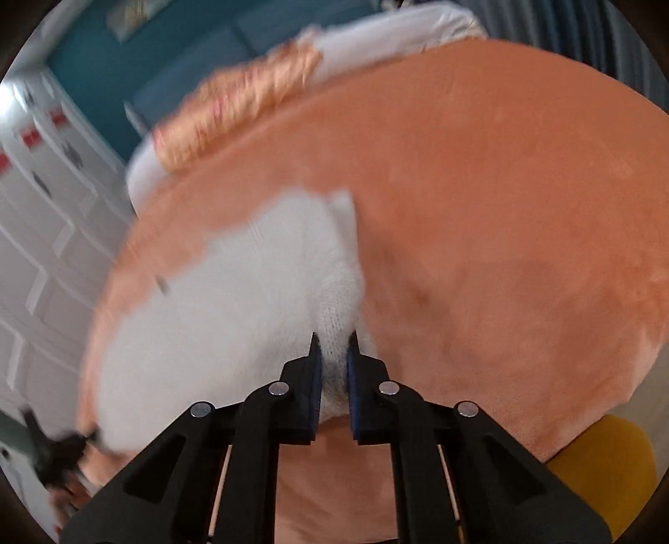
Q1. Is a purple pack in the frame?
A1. no

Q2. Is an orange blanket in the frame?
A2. yes

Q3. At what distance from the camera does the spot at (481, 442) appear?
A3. 53 mm

